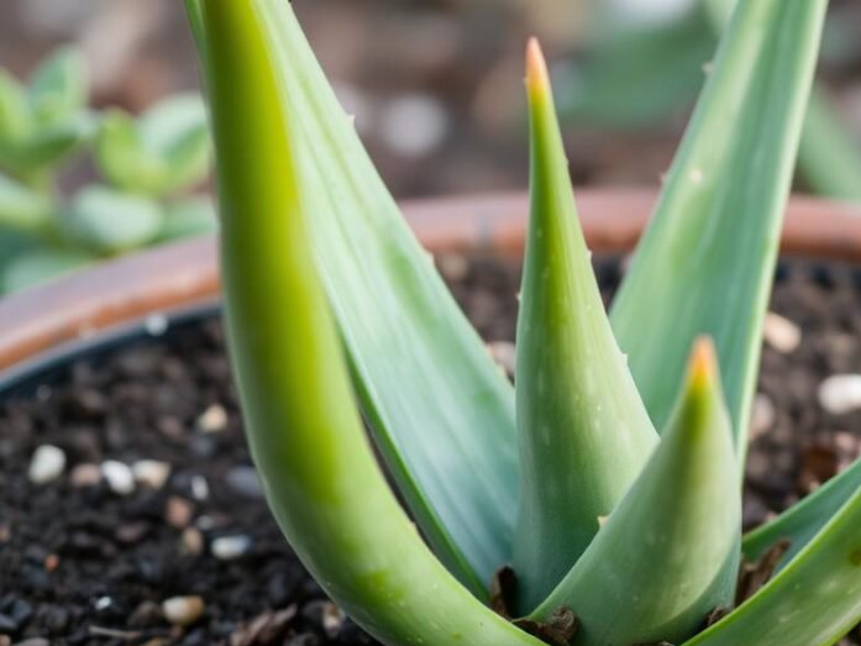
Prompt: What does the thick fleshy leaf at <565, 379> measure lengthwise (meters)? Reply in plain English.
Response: From one end to the other, the thick fleshy leaf at <565, 379> is roughly 0.098 m.

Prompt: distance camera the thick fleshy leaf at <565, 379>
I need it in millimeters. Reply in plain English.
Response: The distance between the lens and the thick fleshy leaf at <565, 379> is 412 mm.

